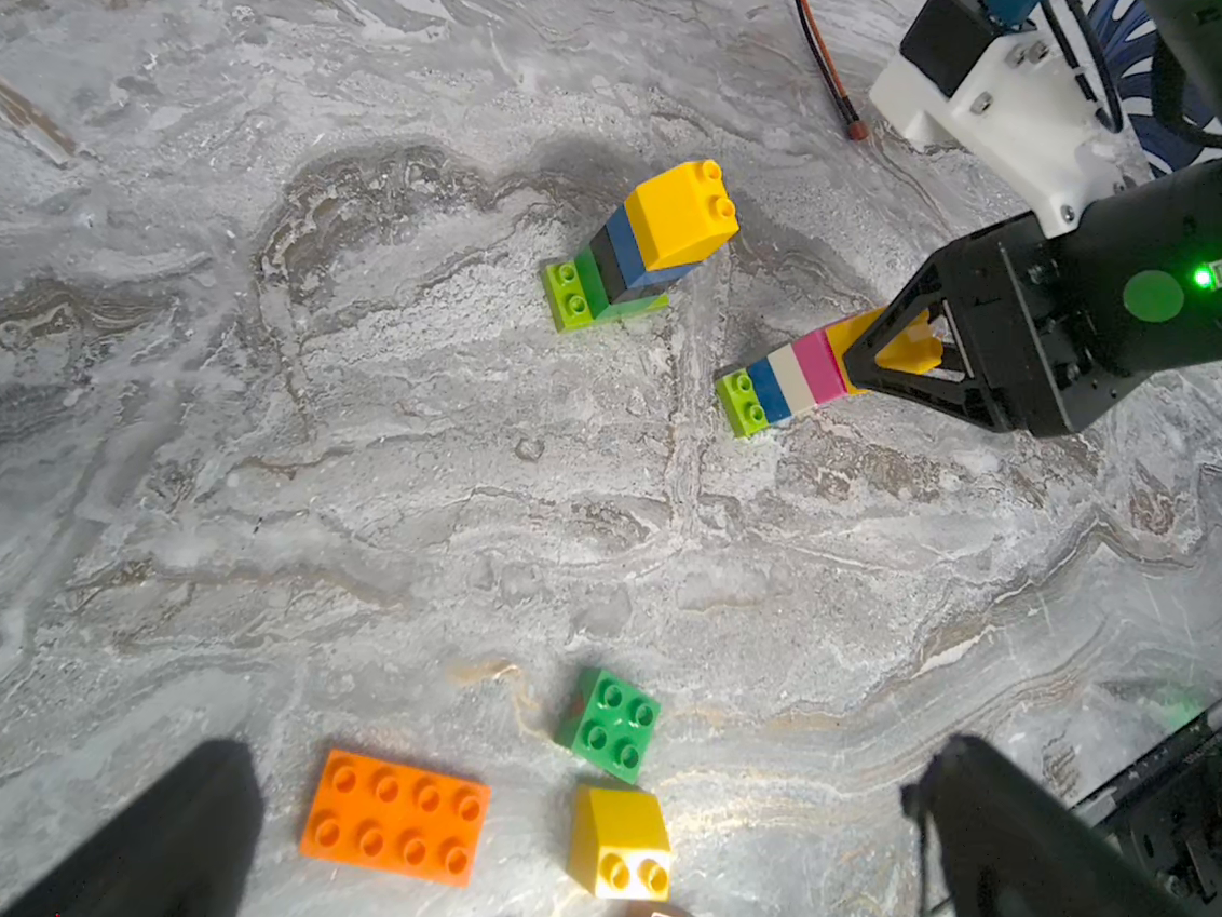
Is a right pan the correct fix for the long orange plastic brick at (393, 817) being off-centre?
No

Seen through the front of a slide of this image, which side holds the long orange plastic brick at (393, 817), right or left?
Left

